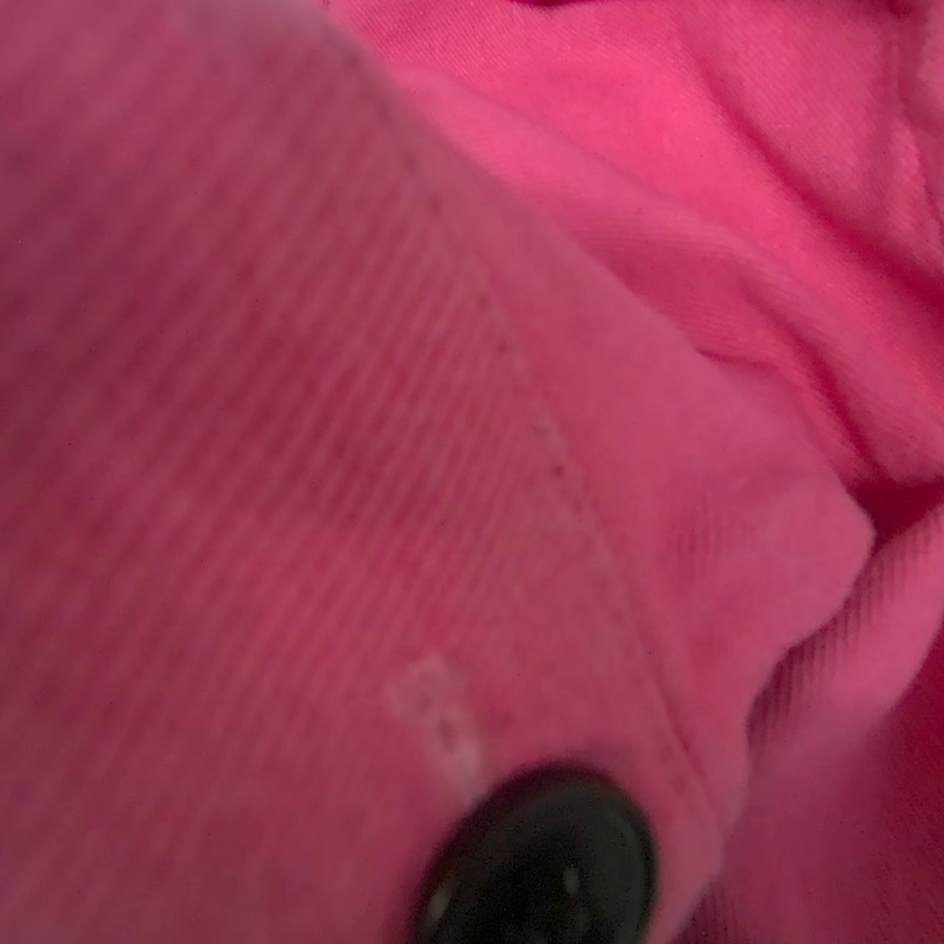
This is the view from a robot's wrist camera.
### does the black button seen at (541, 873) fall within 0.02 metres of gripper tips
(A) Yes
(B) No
B

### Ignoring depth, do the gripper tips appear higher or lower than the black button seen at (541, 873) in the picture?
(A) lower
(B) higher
B

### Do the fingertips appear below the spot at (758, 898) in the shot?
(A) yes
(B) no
B

